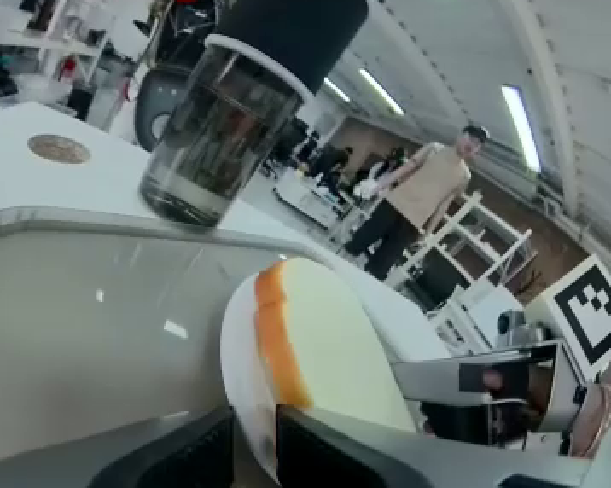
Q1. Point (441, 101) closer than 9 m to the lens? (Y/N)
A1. Y

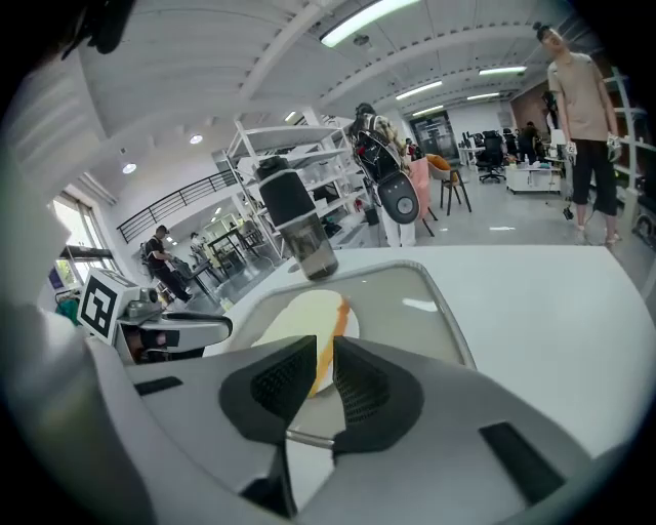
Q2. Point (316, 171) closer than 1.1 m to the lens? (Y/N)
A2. N

